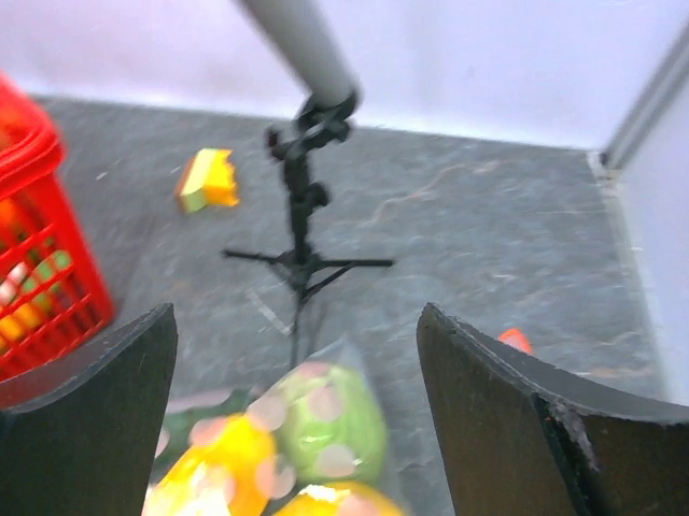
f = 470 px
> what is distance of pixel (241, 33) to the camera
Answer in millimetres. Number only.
600
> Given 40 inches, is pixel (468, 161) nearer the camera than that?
yes
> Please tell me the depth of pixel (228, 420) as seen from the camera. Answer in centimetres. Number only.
30.0
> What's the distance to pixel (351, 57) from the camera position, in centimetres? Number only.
60.7
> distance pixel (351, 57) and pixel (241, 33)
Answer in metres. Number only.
0.148
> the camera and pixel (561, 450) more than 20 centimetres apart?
no
